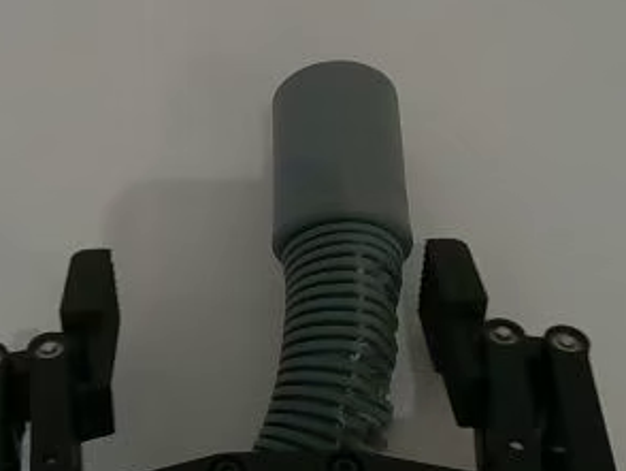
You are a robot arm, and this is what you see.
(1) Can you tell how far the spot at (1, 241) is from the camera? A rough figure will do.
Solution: approximately 0.21 metres
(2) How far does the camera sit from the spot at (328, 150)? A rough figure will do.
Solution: approximately 0.18 metres
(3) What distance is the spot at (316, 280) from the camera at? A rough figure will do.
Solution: approximately 0.17 metres
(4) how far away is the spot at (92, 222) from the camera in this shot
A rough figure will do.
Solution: approximately 0.21 metres
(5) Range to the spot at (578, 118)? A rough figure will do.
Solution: approximately 0.22 metres
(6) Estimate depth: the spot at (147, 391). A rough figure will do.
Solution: approximately 0.19 metres
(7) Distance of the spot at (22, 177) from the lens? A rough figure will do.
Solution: approximately 0.21 metres
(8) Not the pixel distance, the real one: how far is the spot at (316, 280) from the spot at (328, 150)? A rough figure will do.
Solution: approximately 0.03 metres
